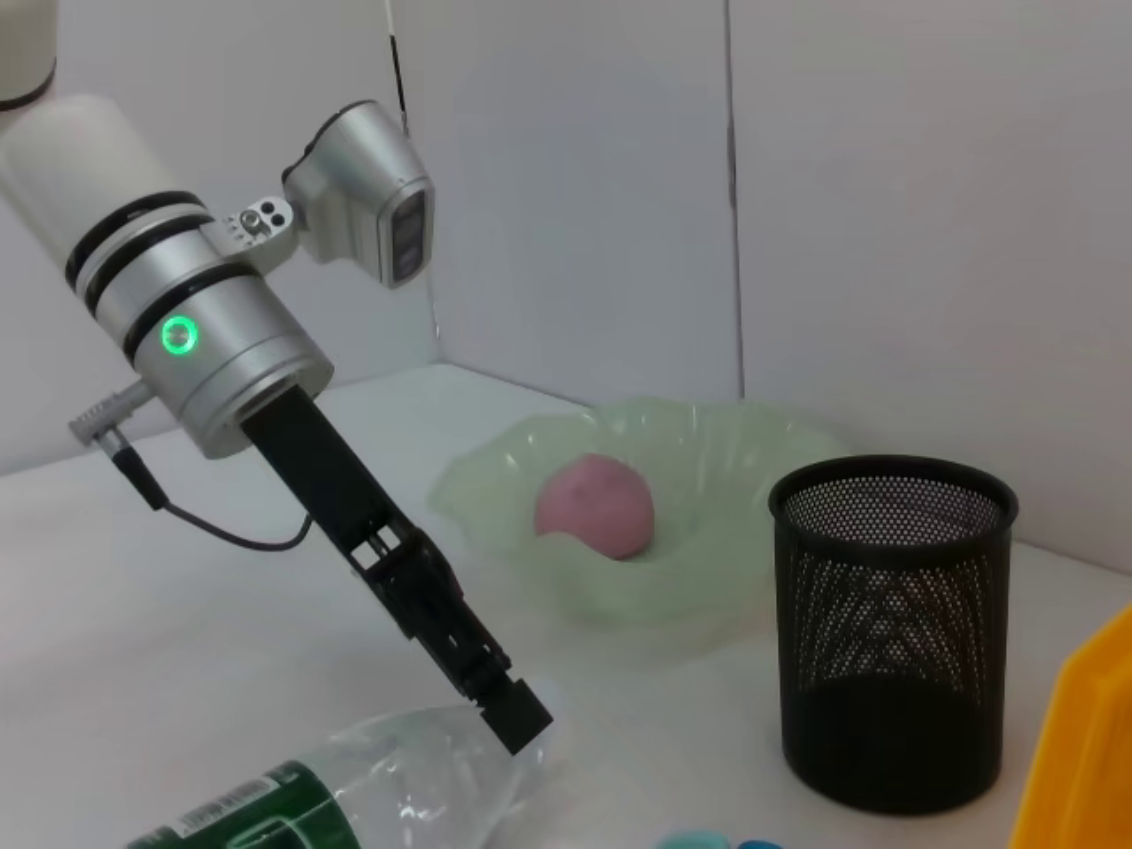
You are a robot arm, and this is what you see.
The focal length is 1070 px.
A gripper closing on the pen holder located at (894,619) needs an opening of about 7.5 centimetres.
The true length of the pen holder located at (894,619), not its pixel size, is 12.8 centimetres.
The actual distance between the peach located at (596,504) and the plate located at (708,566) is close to 8.7 centimetres.
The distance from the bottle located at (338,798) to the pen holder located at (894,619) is 18.7 centimetres.
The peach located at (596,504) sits 56.9 centimetres from the camera.
